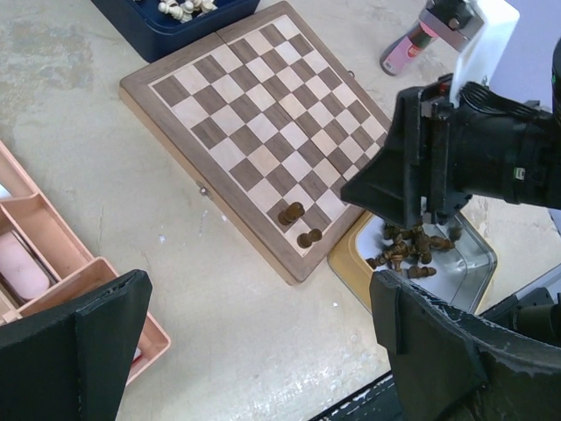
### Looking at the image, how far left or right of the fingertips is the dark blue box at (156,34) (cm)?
12.8cm left

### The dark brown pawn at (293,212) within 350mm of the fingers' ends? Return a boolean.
true

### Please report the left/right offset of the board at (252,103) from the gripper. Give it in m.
0.031m left

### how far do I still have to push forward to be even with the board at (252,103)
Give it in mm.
323mm

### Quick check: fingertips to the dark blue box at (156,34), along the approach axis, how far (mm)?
328mm

